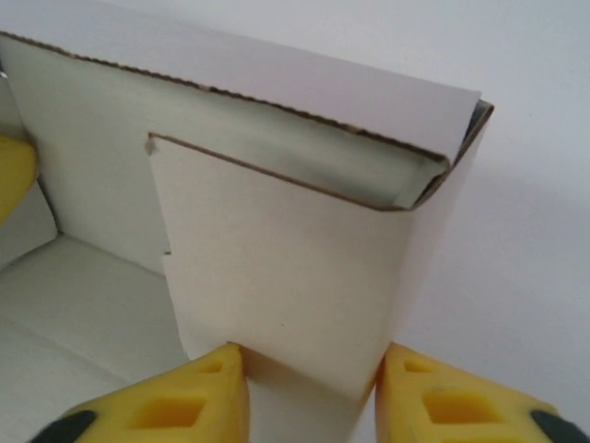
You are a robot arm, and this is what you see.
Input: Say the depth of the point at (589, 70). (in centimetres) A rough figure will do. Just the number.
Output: 27
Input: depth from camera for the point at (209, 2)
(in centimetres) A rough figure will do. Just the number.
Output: 33
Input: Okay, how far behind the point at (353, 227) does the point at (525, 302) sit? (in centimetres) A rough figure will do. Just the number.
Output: 14
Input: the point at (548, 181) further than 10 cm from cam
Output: Yes
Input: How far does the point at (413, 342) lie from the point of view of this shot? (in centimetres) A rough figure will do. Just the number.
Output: 20
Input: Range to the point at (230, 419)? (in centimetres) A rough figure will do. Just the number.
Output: 6
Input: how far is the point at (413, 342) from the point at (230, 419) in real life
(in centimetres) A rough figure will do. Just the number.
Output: 16
